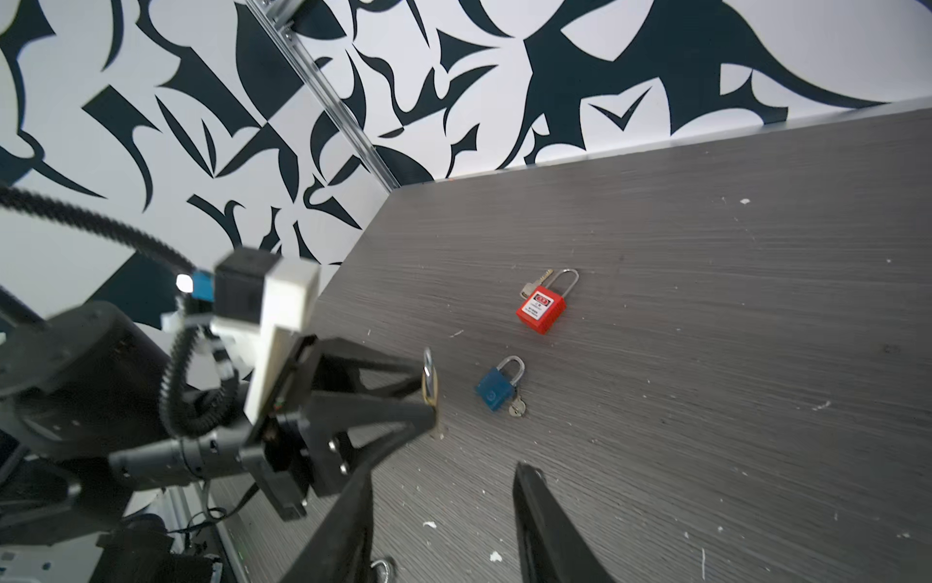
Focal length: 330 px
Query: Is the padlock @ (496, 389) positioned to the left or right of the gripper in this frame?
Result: The answer is right.
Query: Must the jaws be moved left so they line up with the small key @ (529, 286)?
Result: no
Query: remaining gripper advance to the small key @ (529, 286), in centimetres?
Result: 33.7 centimetres more.
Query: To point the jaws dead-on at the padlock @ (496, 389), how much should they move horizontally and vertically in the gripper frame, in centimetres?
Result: Move 6.1 centimetres right and 16.6 centimetres down.
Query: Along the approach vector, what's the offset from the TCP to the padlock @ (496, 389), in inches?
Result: Around 8.6 inches to go.
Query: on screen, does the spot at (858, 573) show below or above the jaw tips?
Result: The spot at (858, 573) appears below the jaw tips in the image.
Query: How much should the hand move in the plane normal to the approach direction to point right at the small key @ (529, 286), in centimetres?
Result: Shift 11.9 centimetres right and 10.2 centimetres down.
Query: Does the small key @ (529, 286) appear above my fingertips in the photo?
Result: Yes.
